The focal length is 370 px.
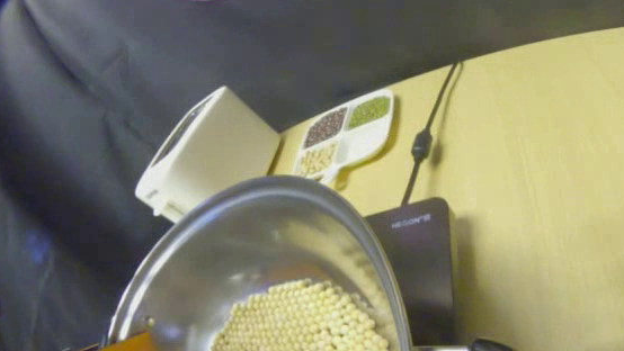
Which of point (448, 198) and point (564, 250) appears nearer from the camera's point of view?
point (564, 250)

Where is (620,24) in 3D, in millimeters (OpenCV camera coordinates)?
(391, -286, 340)

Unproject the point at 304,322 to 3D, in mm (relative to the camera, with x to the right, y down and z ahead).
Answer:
(-11, 109, 228)

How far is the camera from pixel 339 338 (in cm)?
20.1

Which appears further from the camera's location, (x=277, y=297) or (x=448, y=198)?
(x=448, y=198)

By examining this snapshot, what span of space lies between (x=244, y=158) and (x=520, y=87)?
0.410m

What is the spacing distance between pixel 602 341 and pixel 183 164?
504 mm

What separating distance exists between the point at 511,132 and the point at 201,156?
1.314 feet

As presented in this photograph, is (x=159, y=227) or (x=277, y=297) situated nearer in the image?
(x=277, y=297)

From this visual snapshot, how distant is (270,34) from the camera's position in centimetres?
50.6

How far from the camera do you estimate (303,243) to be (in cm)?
23.5

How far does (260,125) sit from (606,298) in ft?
1.859

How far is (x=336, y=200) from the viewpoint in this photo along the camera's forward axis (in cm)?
18.0

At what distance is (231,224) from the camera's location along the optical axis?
263 mm

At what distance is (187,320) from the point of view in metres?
0.288

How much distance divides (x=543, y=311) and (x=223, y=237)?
24.7 centimetres

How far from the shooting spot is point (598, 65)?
12.63 inches

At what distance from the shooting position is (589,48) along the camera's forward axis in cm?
35.1

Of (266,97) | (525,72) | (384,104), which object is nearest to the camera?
(525,72)

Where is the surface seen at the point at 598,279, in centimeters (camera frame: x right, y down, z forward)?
(19.6, 7.9, 18.2)

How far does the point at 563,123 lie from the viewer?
0.299 m

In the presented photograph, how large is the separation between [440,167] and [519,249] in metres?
0.148

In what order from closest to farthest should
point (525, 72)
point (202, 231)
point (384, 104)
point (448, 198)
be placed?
point (202, 231) → point (448, 198) → point (525, 72) → point (384, 104)
